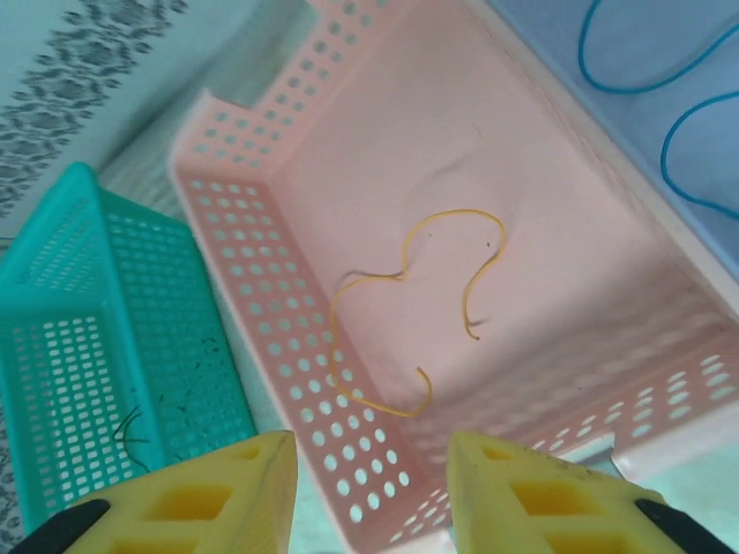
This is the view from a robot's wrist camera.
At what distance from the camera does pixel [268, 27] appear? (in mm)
397mm.
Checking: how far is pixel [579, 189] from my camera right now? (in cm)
23.9cm.
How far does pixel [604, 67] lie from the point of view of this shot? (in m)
0.233m.
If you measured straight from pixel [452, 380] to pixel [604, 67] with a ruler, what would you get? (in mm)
193mm.
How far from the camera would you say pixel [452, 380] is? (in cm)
28.3cm.
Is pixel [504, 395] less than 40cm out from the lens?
Yes.
